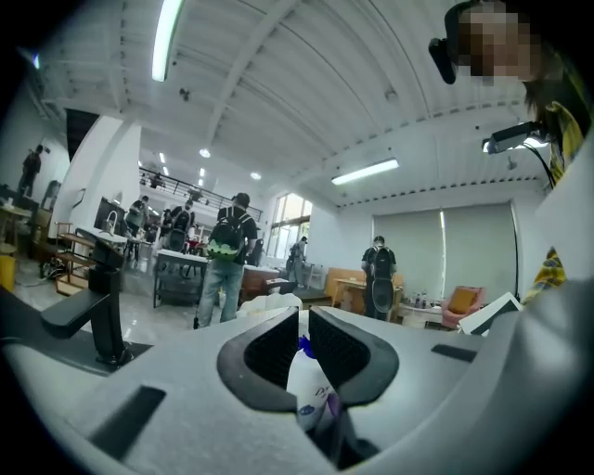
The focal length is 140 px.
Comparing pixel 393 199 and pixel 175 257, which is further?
pixel 393 199

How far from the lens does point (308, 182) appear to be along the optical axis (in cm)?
332.2

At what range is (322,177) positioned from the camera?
3.035 m

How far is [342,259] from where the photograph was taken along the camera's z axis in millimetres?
4036

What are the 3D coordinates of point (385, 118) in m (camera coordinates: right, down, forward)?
(1.094, -1.598, 1.356)

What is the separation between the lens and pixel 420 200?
2.699 m

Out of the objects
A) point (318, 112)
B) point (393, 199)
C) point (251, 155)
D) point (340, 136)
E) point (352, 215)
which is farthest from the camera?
point (352, 215)

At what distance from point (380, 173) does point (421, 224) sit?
1625 mm

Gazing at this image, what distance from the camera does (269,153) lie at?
8.156 feet

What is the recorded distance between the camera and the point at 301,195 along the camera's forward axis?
349.4 centimetres

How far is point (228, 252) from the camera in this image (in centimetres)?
120.2

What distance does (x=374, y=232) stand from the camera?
3.617 meters

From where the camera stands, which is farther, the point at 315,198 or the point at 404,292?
the point at 315,198

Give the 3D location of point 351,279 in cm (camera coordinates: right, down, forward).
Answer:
(122.4, 105.5, 338.7)

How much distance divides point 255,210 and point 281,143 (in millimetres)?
4891

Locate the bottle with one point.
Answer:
(311, 390)

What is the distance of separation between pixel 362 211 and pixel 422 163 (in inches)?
83.22

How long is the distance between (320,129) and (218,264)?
2.304 metres
